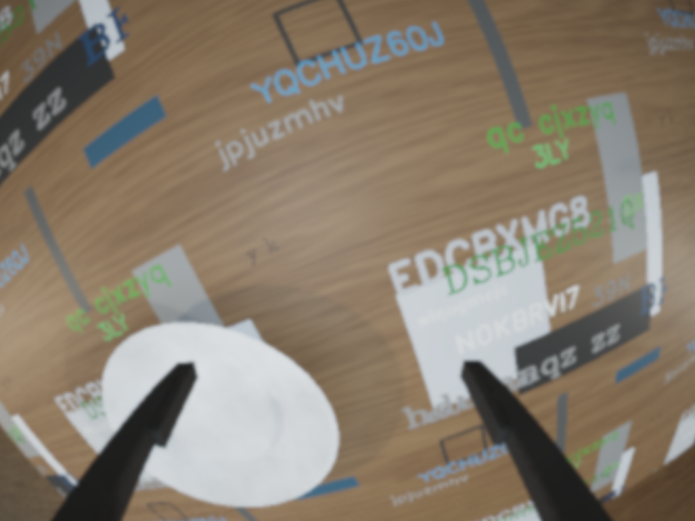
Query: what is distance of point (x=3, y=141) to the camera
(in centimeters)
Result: 13.5
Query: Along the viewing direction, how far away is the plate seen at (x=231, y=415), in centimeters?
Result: 18.8
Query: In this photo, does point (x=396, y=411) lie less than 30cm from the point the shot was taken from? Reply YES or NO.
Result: YES
